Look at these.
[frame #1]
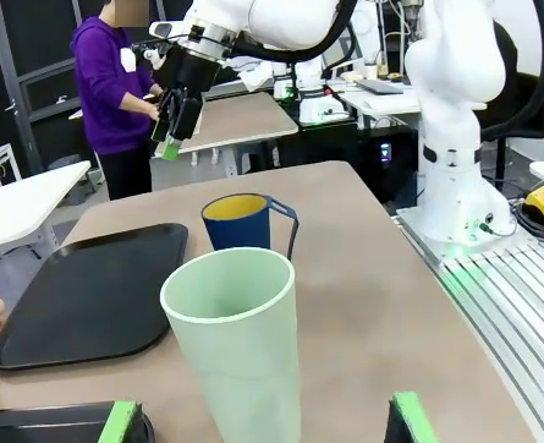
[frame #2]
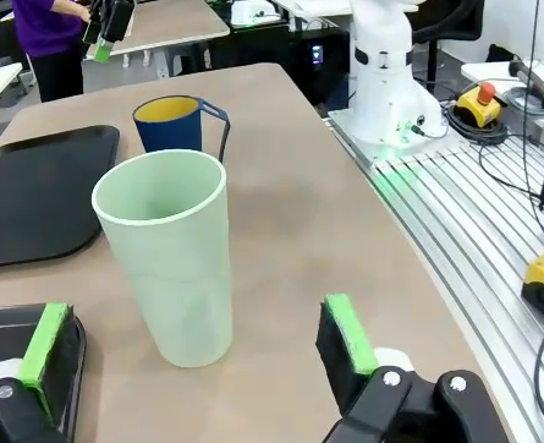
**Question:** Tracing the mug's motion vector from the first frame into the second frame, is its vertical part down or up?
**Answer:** Up

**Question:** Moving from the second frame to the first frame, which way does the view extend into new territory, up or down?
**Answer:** Up

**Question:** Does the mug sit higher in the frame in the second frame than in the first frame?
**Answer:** Yes

